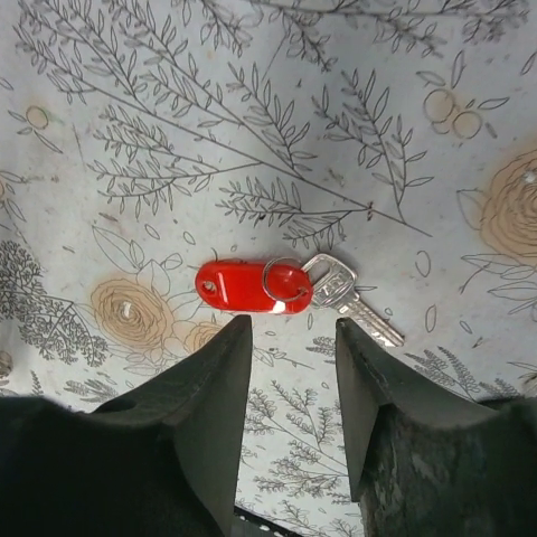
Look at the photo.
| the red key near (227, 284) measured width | 2.0 centimetres. |
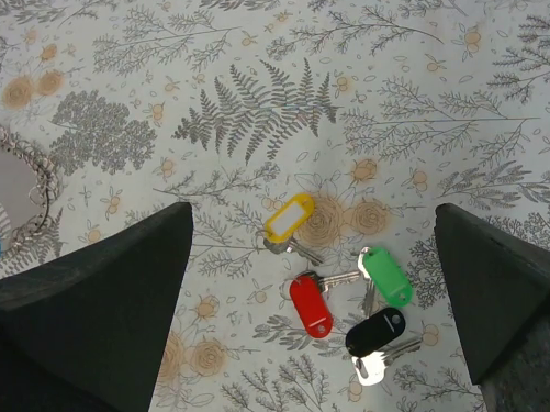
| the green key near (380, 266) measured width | 2.2 centimetres. |
